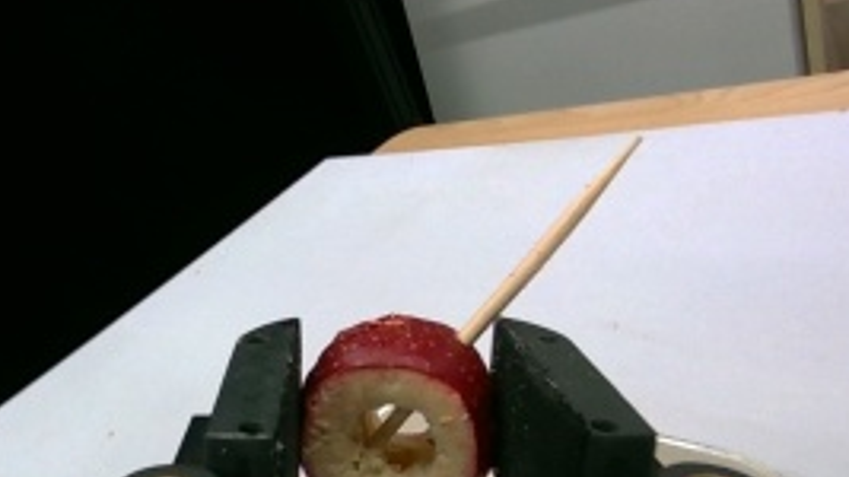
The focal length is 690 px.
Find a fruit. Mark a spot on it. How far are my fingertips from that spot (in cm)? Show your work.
Where the fingertips would meet: at (390, 373), depth ≈ 11.2 cm
Fruit: at (395, 364), depth ≈ 8.4 cm
Forward = object depth − fingertip depth = 8.4 − 11.2 = -2.8 cm
Right of the fingertips ≈ -0.2 cm
Down from the fingertips ≈ -0.3 cm
Total distance = √(forward² + right² + down²) = √((-2.8)² + (-0.2)² + (-0.3)²) = 2.8 cm
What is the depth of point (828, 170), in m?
0.296
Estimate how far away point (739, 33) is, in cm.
134.0
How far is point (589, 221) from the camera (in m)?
0.352
